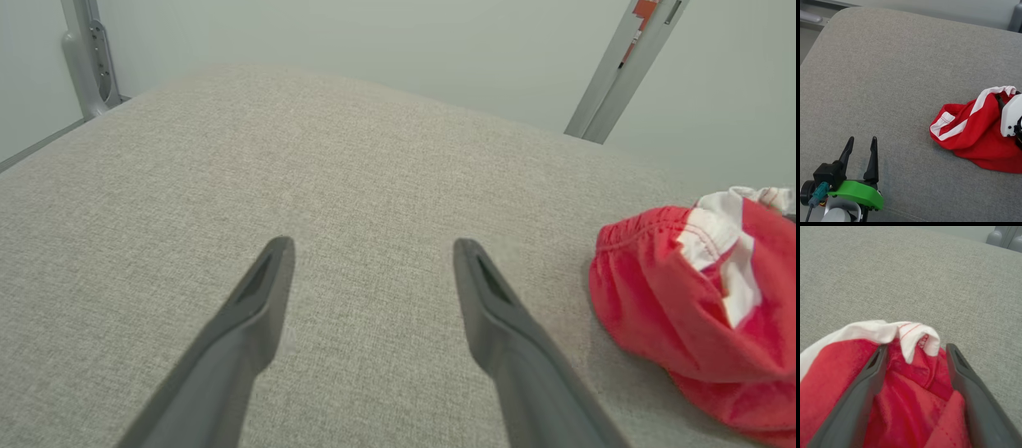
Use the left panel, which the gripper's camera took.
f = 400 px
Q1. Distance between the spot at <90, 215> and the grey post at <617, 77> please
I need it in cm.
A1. 76.8 centimetres.

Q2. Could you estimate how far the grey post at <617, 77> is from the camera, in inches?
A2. 27.6 inches.

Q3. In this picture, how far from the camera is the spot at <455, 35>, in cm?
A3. 70.3 centimetres.

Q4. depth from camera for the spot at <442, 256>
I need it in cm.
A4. 24.6 centimetres.

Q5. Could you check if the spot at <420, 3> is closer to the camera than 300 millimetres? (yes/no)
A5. No.

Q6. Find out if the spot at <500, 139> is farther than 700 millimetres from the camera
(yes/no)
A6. No.

